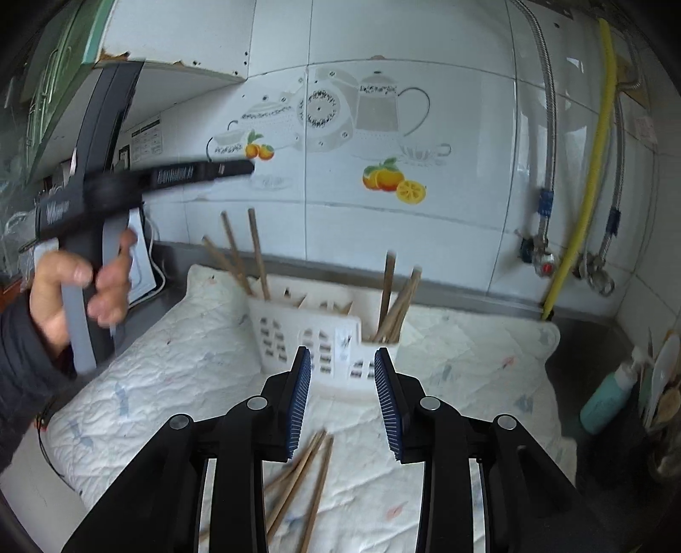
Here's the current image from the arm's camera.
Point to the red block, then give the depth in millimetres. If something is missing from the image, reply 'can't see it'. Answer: can't see it
Q: distance between the spot at [490, 125] and the spot at [141, 390] in millimetres? Answer: Roughly 670 millimeters.
Point to a quilted white cloth, then give the depth in millimetres. If something is missing from the image, reply 'can't see it'. Answer: [179, 362], 379 millimeters
Does this frame include the white slotted utensil holder? Answer: Yes.
